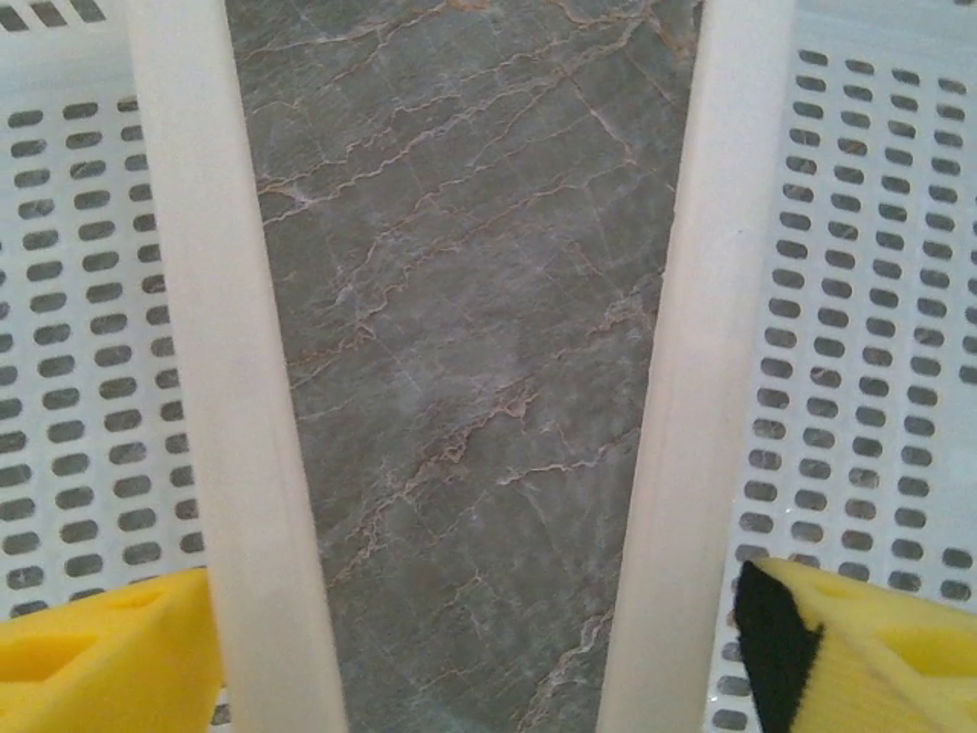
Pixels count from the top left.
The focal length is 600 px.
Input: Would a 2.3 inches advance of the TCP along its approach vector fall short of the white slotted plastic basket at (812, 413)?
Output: yes
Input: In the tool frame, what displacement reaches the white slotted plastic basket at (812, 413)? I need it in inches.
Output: right by 3.9 inches, down by 0.8 inches, forward by 3.6 inches
